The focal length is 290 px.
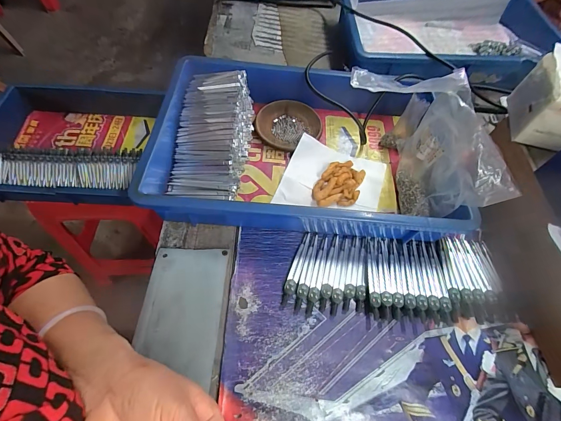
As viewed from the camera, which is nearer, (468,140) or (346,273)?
(468,140)

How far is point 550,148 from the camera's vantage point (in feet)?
1.24

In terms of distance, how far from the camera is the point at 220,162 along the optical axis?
41.9 cm

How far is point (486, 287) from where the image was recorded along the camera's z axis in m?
0.38

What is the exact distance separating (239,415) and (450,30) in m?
0.86

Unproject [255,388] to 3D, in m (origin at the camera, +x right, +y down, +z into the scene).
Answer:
(-0.027, 0.196, 0.321)

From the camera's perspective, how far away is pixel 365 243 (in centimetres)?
41.6

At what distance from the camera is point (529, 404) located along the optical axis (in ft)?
1.07

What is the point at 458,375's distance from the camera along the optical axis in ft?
1.11

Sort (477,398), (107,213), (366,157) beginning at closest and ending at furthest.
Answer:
1. (477,398)
2. (366,157)
3. (107,213)

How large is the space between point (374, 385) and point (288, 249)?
0.619 feet

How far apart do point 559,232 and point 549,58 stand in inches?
8.75

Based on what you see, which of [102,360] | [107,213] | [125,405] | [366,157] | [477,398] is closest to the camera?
[125,405]

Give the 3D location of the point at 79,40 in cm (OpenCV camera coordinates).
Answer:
(-104.3, -88.3, 151.1)

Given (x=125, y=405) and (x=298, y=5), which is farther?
(x=298, y=5)

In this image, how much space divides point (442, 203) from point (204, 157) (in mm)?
338

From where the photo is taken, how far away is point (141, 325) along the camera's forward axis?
0.34 meters

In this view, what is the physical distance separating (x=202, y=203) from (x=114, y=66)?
4.879 ft

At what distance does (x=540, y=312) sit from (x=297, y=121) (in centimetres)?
43.8

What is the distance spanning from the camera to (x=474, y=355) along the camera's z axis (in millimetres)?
352

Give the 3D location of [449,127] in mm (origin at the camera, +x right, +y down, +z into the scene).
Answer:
(210, -103, 360)

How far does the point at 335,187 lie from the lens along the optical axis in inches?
17.29

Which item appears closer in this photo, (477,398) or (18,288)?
(18,288)
